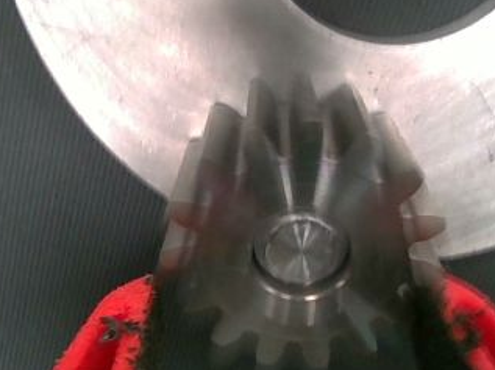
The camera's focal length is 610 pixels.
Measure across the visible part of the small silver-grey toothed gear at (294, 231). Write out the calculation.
Real size ≈ 4.9 cm
Opposite edges: (218, 104), (367, 352)
Size in pixels = √((367 − 218)² + (352 − 104)²) = 289 px
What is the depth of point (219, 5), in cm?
10.6
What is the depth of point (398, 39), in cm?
10.9
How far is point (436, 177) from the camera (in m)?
0.115
